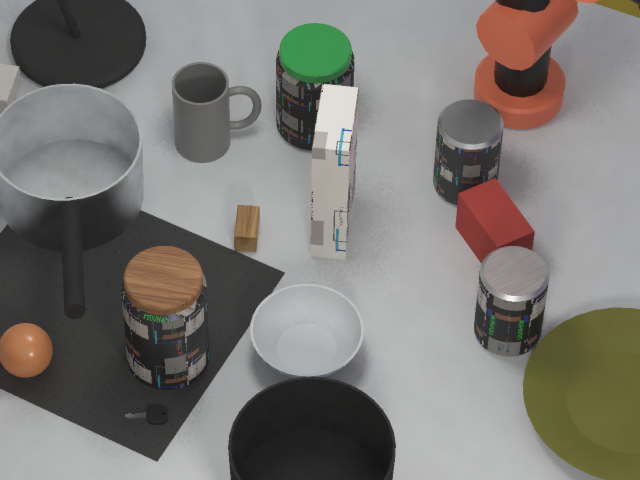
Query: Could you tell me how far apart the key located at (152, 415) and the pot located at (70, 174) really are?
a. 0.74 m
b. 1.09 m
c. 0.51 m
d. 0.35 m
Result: d
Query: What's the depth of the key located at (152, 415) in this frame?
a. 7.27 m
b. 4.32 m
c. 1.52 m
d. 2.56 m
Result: d
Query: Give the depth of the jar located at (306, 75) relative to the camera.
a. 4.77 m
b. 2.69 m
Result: b
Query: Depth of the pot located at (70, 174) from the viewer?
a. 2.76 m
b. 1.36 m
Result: a
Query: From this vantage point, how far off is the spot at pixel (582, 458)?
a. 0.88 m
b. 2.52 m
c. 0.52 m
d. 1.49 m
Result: b
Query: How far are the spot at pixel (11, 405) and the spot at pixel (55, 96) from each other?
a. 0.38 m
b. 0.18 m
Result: a
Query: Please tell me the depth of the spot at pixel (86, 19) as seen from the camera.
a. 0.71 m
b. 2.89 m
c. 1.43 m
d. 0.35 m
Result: b
